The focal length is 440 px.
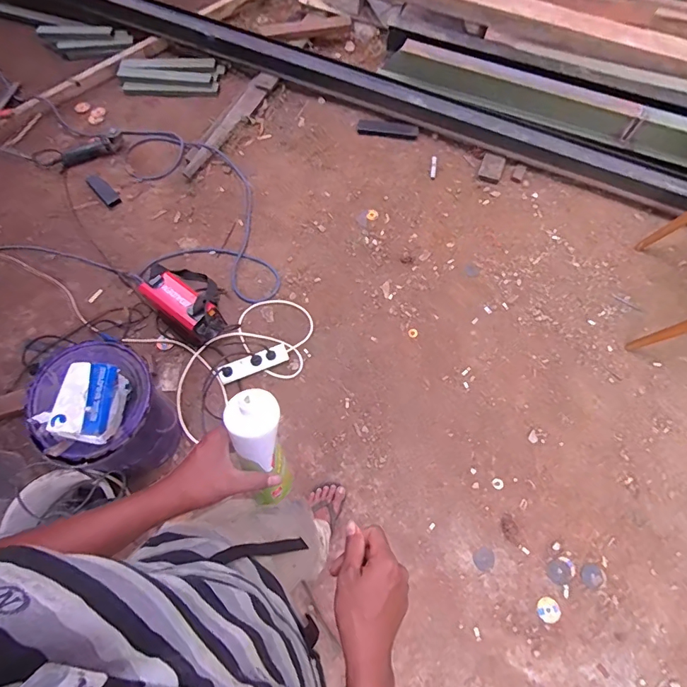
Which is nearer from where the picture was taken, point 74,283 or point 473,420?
point 473,420

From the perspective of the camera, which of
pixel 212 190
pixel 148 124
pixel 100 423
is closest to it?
pixel 100 423

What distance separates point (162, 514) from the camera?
0.487 m

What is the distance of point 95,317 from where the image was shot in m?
1.714

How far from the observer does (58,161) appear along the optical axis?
205.5cm

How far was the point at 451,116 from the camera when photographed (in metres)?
2.071

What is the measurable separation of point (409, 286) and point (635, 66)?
1517 millimetres

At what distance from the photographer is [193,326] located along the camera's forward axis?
4.826 feet

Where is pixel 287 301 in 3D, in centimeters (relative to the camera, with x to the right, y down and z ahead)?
(-21.9, -16.4, 169.5)

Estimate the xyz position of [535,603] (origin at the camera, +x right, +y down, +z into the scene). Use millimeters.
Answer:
(576, 780, 1308)

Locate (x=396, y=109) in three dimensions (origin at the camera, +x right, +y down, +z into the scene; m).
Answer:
(0.253, -1.125, 2.093)

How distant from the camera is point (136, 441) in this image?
1283 mm

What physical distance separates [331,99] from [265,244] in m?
0.910

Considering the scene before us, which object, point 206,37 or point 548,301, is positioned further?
point 206,37

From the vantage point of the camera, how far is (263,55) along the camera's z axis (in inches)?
89.01

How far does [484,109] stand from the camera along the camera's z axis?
6.722ft

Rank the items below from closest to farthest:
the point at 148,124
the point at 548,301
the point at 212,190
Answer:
1. the point at 548,301
2. the point at 212,190
3. the point at 148,124

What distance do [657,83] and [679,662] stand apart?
2243mm

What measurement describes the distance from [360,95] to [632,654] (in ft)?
7.968

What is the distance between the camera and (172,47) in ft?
7.607

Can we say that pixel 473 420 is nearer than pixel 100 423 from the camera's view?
No

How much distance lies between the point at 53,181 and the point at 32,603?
2.332 meters

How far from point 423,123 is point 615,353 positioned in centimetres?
133.8
